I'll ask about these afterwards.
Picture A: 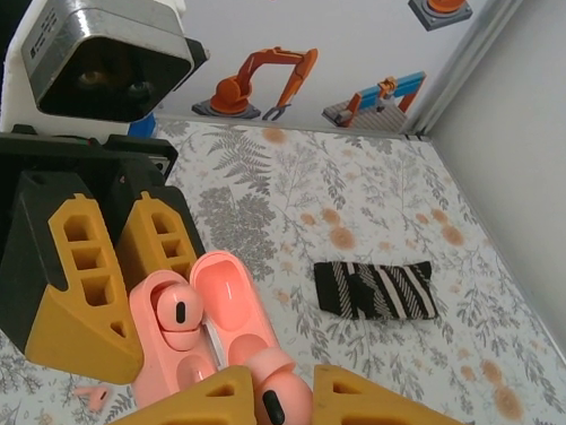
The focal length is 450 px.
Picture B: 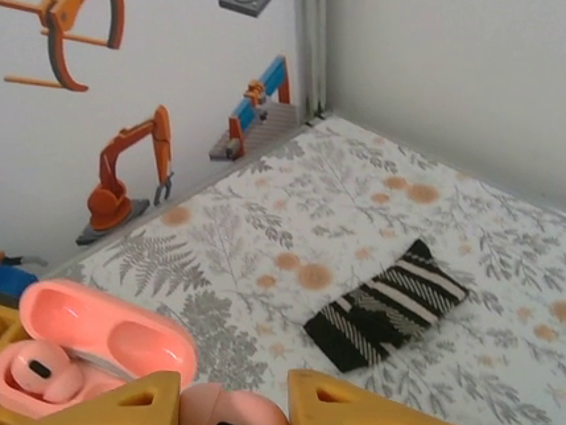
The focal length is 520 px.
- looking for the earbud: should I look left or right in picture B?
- Left
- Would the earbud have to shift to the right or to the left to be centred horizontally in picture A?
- Right
